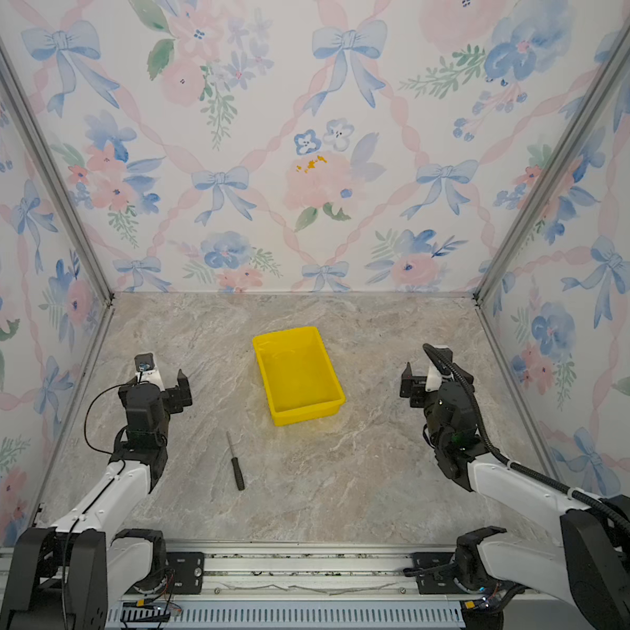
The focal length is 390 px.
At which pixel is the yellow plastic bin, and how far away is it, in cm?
(306, 387), 100.1 cm
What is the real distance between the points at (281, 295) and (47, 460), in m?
0.765
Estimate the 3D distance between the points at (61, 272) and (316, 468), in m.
0.808
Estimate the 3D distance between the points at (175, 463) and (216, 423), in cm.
12.9
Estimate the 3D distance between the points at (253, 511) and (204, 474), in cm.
13.7
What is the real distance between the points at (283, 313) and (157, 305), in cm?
38.7
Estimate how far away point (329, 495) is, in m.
0.852
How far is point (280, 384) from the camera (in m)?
1.020
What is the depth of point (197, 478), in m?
0.877
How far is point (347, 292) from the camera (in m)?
1.258
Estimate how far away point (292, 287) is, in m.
1.246
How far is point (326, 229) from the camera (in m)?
1.084
